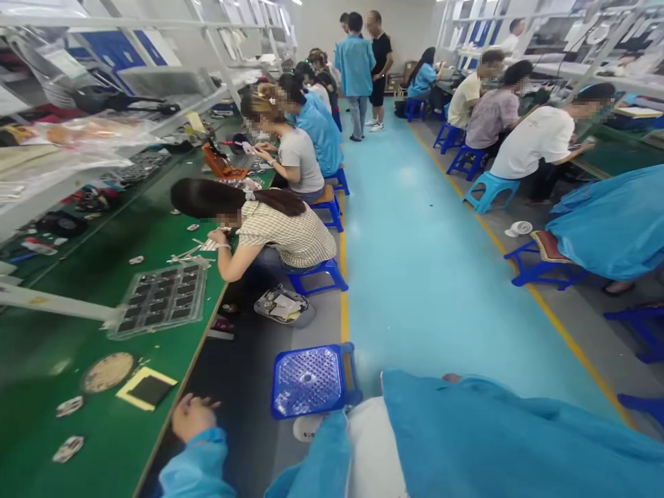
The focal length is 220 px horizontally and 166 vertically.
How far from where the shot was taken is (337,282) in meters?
1.439

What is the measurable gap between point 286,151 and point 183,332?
1.318 meters

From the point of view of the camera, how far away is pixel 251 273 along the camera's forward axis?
1.218m

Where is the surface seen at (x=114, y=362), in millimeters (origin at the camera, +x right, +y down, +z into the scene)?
(-631, 443, 737)

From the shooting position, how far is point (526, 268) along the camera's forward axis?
1.400m

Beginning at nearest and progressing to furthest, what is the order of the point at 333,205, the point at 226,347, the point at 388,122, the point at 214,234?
the point at 214,234 < the point at 226,347 < the point at 333,205 < the point at 388,122

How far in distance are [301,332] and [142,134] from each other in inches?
58.91

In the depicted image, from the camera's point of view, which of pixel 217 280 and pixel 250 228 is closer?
pixel 250 228

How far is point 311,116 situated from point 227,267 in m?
1.596

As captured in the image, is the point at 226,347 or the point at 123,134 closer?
the point at 123,134

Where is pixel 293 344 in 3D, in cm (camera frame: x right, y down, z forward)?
(-23.0, 79.4, 140.8)

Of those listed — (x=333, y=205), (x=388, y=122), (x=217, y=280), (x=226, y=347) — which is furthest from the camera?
(x=388, y=122)

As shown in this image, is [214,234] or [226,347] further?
[226,347]

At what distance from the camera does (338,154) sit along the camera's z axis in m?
1.970

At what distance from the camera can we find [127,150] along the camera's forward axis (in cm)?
87.5

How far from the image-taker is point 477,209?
189.5cm

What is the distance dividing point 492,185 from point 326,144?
1.534 metres

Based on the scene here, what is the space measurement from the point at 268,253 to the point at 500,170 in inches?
81.87

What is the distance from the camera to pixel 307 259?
103.9 centimetres

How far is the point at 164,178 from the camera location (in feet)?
5.379

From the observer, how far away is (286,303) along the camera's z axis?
1.460 metres

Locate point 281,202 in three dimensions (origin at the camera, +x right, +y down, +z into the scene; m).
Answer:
(-0.170, -0.216, 0.782)

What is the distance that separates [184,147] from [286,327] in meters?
1.908
